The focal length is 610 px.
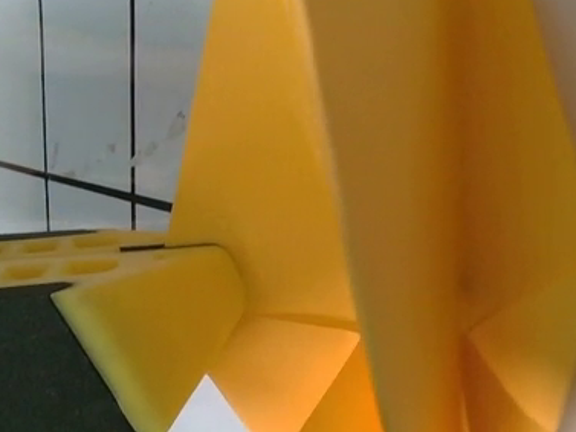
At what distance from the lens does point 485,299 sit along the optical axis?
12.0 cm

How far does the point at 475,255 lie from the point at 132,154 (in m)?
0.173

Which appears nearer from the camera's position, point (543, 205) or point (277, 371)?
point (543, 205)

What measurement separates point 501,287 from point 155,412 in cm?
7.2

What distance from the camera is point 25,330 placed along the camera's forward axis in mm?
107

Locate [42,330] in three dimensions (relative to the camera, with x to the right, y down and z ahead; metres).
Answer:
(-0.042, 0.020, 0.108)

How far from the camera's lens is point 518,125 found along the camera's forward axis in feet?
0.373

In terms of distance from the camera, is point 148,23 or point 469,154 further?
point 148,23

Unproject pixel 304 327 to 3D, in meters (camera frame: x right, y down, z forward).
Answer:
(0.004, 0.024, 0.132)

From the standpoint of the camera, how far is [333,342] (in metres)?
0.128

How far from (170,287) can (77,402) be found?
0.027 metres

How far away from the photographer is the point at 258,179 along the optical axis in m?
0.130

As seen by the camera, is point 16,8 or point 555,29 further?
point 16,8

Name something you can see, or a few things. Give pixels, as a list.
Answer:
- creased paper (391, 185)

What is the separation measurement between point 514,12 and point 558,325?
0.202 ft

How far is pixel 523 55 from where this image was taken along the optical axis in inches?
4.49

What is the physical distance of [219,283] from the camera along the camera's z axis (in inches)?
5.19

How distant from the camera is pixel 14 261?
0.131 metres
